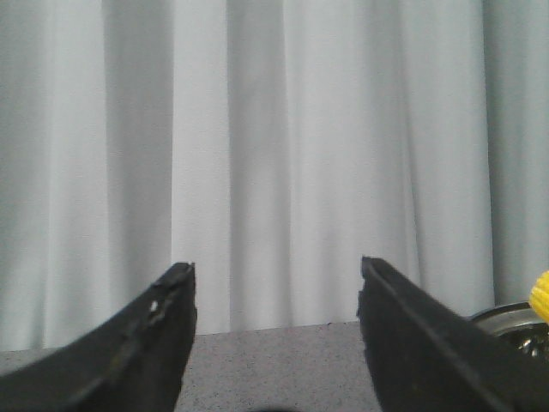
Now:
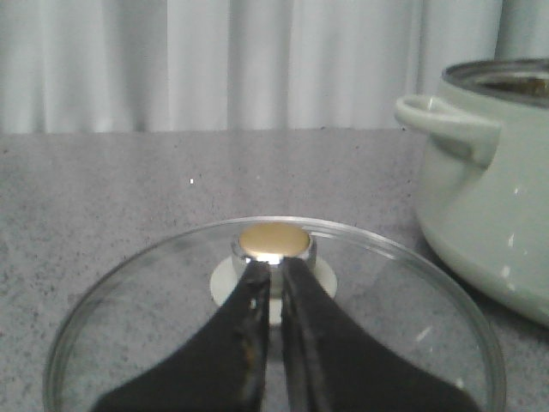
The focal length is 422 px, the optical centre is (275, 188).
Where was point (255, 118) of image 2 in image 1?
[258, 316]
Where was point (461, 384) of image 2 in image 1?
out of view
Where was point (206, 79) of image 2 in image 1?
[208, 283]
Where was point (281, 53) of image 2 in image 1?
[282, 253]
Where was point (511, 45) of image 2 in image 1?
[506, 230]
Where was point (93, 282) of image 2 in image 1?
out of view
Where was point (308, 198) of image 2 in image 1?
out of view
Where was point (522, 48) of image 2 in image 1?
[517, 233]
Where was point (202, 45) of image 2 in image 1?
[204, 252]
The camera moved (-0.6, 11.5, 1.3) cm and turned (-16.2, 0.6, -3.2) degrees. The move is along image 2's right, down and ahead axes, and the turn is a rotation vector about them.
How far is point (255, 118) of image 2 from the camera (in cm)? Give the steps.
Match in image 1: (258, 316)
Lens distortion: small
With the camera's turn undone = (258, 316) rotated by (16.2, -0.6, 3.2) degrees = (251, 192)
Shift in y = 192 - 118 = 74 px
Pixels from centre = 192 - 188 = 4 px
Depth = (focal length * move down - pixels from centre * move ahead) / shift = (422 * 11.5 - 4 * 1.3) / 74 = (4853 - 5.2) / 74 = 4847.8 / 74 = 65.5 cm
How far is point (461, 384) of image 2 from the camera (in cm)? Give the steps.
Match in image 1: out of view, so can't triangulate
Depth ~ 21.6 cm
